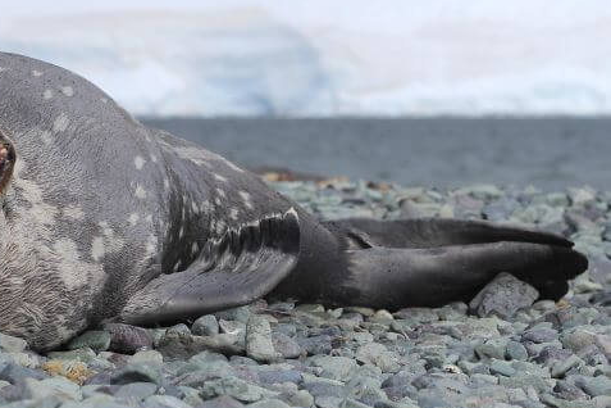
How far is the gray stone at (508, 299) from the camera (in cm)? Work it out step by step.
Edge pixels: (478, 317), (519, 279)
True size: about 23.6 cm
Size in pixels = sqrt((519 - 478)^2 + (317 - 279)^2) = 56 px
Focal length: about 2440 px
Depth = focal length * true size / size in pixels = 2440 * 23.6 / 56 = 1028.3 cm
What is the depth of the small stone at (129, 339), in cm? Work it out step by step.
Edge pixels: (104, 329), (153, 337)
True size: about 15.6 cm
Size in pixels = sqrt((153 - 104)^2 + (337 - 329)^2) = 50 px
Depth = focal length * true size / size in pixels = 2440 * 15.6 / 50 = 761.3 cm
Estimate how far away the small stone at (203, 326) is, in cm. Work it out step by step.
Edge pixels: (191, 327), (219, 327)
True size: about 9.9 cm
Size in pixels = 219 - 191 = 28 px
Depth = focal length * true size / size in pixels = 2440 * 9.9 / 28 = 862.7 cm
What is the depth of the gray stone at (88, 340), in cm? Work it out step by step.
Edge pixels: (66, 345), (110, 341)
True size: about 13.9 cm
Size in pixels = sqrt((110 - 66)^2 + (345 - 341)^2) = 44 px
Depth = focal length * true size / size in pixels = 2440 * 13.9 / 44 = 770.8 cm
